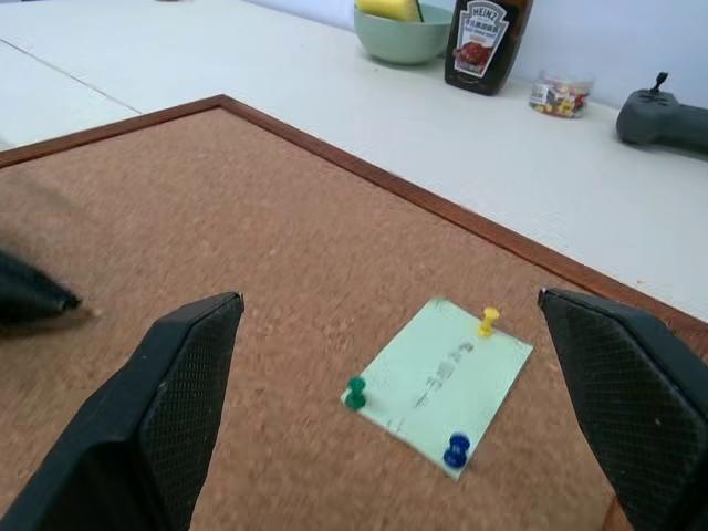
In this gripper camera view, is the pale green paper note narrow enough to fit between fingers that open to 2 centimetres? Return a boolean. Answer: False
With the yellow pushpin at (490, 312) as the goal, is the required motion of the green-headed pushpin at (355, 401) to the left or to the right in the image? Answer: Right
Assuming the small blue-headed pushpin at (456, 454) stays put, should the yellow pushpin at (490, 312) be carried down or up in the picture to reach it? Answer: Down
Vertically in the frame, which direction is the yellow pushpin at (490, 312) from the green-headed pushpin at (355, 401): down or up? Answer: Up
